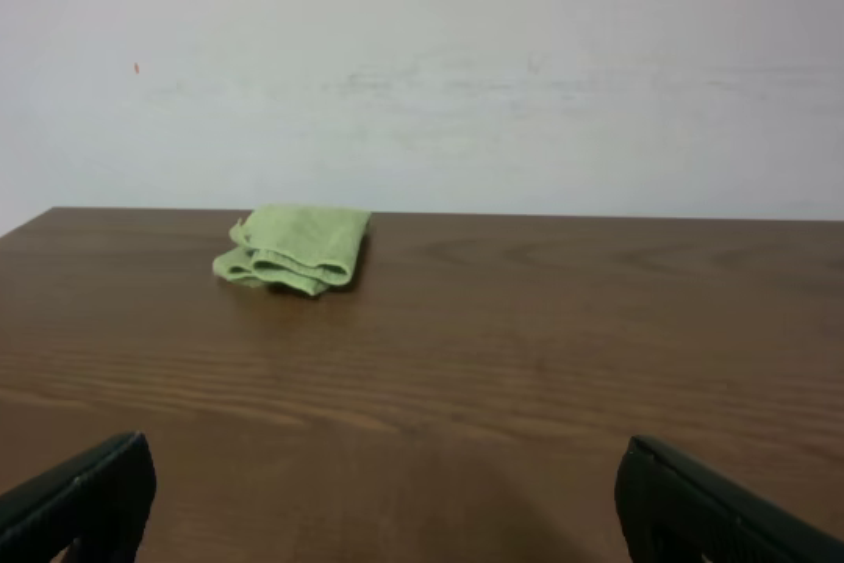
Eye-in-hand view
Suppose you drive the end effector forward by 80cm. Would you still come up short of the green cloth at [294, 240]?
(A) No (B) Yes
(A)
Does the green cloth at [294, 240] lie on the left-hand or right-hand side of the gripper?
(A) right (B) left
(B)
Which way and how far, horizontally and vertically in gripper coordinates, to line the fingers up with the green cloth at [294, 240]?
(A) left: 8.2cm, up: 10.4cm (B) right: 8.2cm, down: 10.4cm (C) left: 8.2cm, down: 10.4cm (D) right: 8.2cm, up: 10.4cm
(C)
